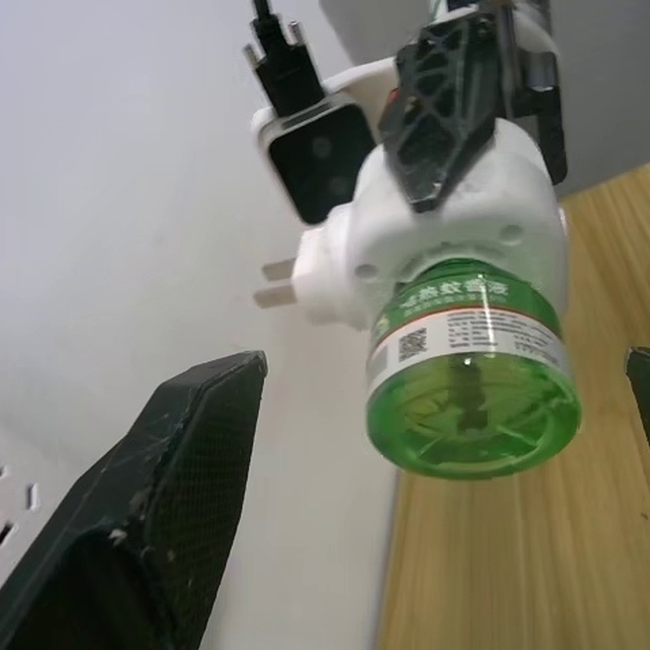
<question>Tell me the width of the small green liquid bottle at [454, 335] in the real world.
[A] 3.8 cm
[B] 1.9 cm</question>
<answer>[A]</answer>
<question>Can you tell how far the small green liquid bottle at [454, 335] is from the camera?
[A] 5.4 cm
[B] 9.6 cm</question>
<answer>[B]</answer>
